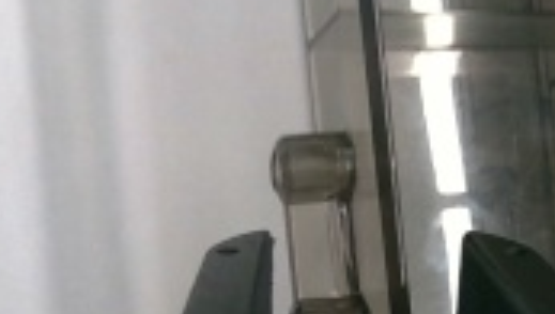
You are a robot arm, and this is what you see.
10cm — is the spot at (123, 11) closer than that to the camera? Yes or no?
no
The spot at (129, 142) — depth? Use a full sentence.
The spot at (129, 142) is at a depth of 18.0cm.
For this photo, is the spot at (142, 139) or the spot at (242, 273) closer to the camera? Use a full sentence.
Comparing the spot at (142, 139) and the spot at (242, 273), the smaller distance from the camera belongs to the spot at (242, 273).
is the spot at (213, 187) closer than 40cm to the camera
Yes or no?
yes
